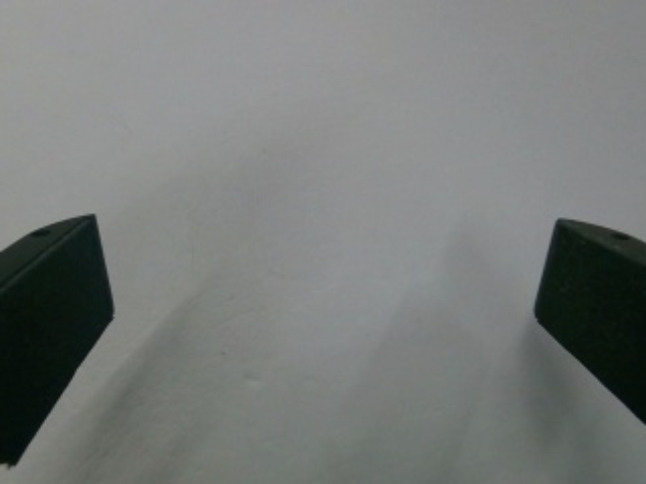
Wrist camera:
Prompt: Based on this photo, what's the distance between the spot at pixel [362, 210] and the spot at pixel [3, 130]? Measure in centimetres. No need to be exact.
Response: about 13 cm

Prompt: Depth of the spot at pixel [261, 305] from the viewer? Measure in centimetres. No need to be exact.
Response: about 12 cm

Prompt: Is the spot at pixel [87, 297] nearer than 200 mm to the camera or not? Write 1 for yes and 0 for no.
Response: 1

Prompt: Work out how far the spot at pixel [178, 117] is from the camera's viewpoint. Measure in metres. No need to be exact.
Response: about 0.15 m

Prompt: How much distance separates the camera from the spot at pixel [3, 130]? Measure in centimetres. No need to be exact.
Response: about 15 cm

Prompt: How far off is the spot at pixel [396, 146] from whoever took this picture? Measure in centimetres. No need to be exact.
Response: about 14 cm

